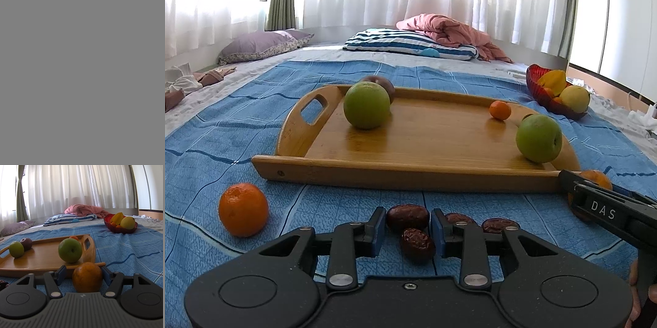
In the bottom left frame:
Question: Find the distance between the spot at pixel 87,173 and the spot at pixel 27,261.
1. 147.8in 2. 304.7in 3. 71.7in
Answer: 3

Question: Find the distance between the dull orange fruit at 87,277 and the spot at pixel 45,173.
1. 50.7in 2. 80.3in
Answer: 2

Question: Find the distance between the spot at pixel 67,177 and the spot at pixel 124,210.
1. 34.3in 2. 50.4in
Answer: 2

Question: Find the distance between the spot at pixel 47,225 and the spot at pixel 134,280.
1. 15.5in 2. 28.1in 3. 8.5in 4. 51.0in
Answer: 4

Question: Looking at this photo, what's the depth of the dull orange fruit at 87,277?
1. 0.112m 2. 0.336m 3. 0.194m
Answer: 1

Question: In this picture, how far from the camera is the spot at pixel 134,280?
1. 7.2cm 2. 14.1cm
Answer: 1

